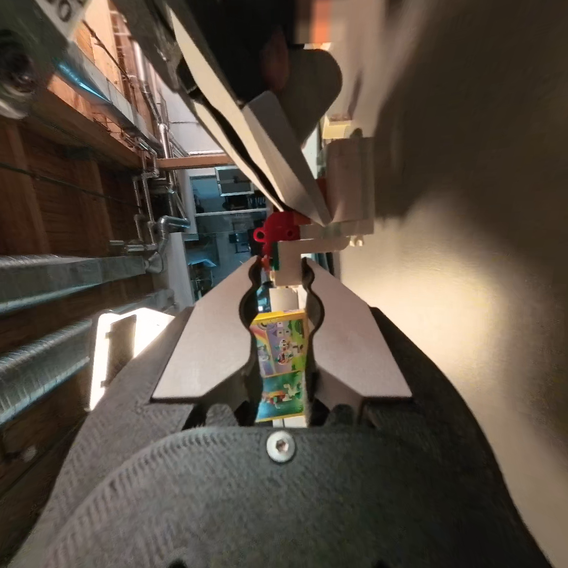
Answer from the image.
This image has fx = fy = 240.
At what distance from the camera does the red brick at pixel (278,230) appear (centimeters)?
The distance from the camera to the red brick at pixel (278,230) is 14 centimeters.
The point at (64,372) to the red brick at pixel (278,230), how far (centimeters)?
Between the point at (64,372) and the red brick at pixel (278,230), the distance is 302 centimeters.
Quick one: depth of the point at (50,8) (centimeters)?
The point at (50,8) is at a depth of 11 centimeters.
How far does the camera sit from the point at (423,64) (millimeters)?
The camera sees the point at (423,64) at a depth of 95 millimeters.
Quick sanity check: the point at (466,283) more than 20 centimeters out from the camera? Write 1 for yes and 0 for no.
0
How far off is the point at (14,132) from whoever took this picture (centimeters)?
Looking through the camera, the point at (14,132) is about 242 centimeters away.
